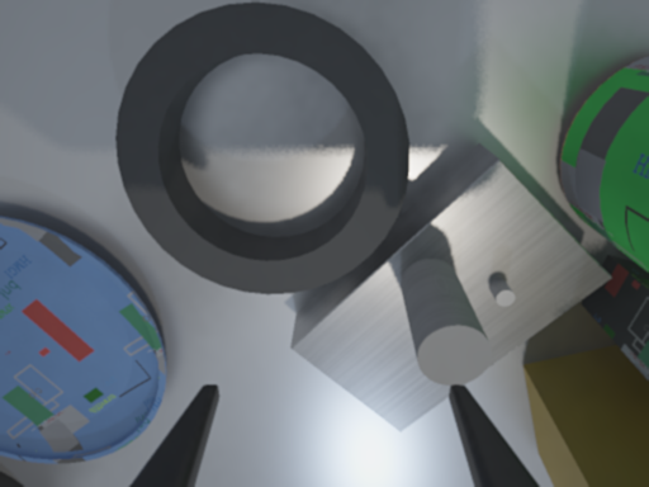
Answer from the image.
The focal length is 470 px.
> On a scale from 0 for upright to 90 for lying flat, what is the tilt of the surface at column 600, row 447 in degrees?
0
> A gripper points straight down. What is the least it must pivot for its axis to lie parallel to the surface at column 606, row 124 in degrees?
0
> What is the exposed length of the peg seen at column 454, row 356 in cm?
5
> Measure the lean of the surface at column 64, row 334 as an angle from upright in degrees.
90
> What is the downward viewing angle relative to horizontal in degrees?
66
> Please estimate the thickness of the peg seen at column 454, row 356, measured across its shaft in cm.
2
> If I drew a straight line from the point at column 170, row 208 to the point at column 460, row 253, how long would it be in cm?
11
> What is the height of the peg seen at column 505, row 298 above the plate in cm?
1
